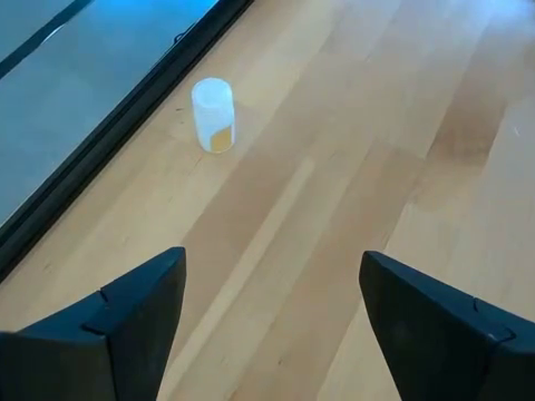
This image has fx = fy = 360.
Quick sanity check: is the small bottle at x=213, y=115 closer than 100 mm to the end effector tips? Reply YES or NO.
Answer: NO
